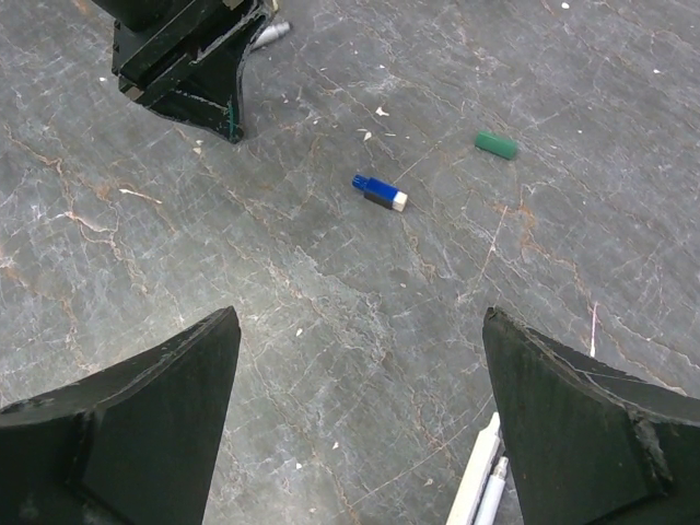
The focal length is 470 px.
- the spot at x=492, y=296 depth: 31 cm
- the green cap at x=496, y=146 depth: 35 cm
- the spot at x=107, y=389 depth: 8 cm
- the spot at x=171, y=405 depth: 10 cm
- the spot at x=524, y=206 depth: 34 cm
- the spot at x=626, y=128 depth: 36 cm
